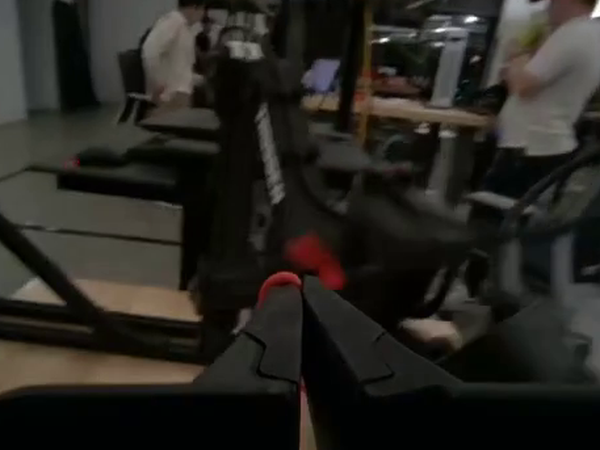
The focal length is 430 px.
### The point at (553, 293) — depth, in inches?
~69.0 in

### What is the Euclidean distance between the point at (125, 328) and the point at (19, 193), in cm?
~306.2 cm

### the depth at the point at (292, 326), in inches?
~3.0 in

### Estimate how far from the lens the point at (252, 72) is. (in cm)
~37.6 cm

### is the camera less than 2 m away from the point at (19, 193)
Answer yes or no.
No

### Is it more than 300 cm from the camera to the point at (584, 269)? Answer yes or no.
No

